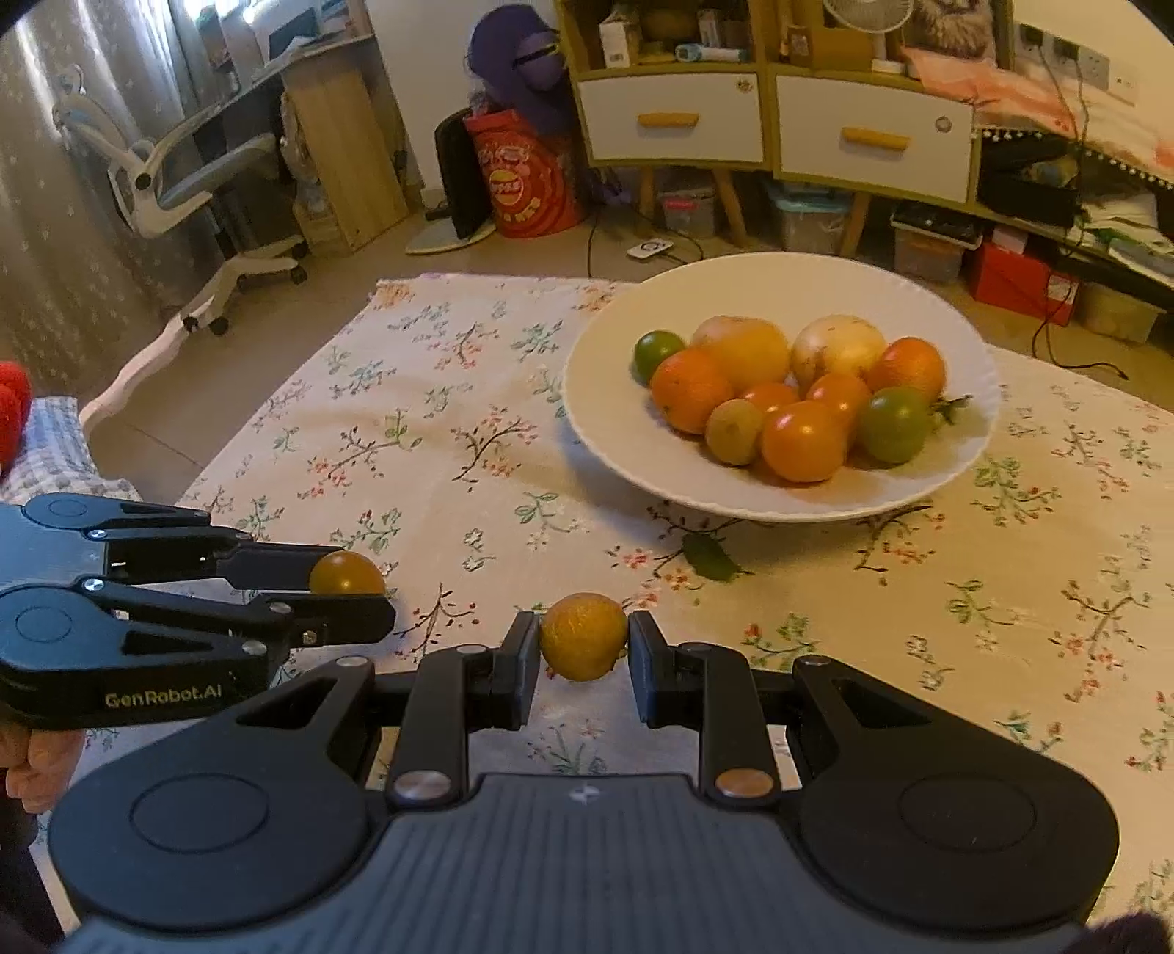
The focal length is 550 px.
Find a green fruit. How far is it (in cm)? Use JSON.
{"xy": [894, 425], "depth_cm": 18.0}
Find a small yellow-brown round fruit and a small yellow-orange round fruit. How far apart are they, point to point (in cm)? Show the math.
Small yellow-brown round fruit: at (585, 627), depth ≈ 13.3 cm
Small yellow-orange round fruit: at (805, 442), depth ≈ 18.3 cm
Offset across the image ≈ 9.5 cm
Depth offset = 18.3 - 13.3 = 5.0 cm
Straight-line distance = sqrt(offset across the image^2 + depth offset^2) = sqrt(9.5^2 + 5.0^2) = 10.7 cm
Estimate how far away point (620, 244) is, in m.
1.12
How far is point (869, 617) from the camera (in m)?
0.18
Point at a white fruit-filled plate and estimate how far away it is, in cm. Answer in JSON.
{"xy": [789, 289], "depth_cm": 28.9}
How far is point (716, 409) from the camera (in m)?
0.21
